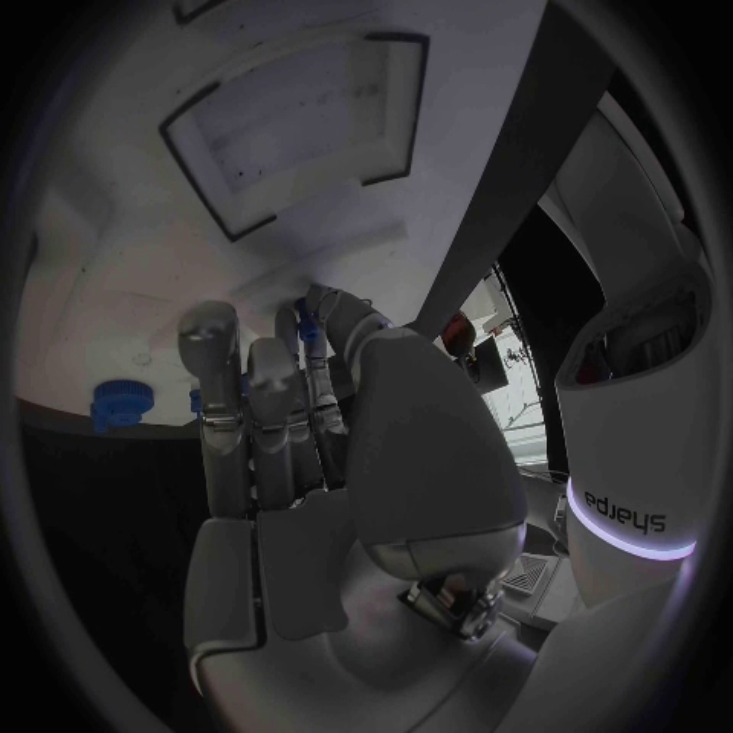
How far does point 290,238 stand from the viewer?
91 mm

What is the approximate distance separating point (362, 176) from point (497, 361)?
1.687m

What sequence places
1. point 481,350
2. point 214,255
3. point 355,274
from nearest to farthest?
point 214,255 < point 355,274 < point 481,350

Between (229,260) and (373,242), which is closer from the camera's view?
(229,260)

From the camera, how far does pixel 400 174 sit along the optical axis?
61mm

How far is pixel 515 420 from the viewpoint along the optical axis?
9.074ft

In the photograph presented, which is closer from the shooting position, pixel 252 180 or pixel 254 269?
pixel 252 180

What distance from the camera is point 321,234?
0.096m

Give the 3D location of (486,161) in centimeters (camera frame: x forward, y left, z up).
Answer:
(7.9, -6.9, 9.0)

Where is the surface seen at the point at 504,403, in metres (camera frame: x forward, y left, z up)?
(2.938, -2.414, -0.521)

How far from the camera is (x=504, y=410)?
9.690 feet

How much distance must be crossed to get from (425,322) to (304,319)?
22.4cm

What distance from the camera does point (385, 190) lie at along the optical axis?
8.5cm

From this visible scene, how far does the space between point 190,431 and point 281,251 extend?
0.381m

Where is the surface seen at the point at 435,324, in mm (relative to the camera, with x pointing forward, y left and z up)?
(333, -127, 55)

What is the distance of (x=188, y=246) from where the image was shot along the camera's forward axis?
65 millimetres

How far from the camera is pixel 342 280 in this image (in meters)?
0.128

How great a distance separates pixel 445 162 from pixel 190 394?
23.0 centimetres

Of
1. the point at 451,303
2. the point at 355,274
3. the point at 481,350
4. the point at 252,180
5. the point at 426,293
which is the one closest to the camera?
the point at 252,180

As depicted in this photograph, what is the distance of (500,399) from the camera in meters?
3.029

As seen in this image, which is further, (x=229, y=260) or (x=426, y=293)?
(x=426, y=293)

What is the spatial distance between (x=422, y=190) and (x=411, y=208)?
11mm

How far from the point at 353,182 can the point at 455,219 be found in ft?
0.301
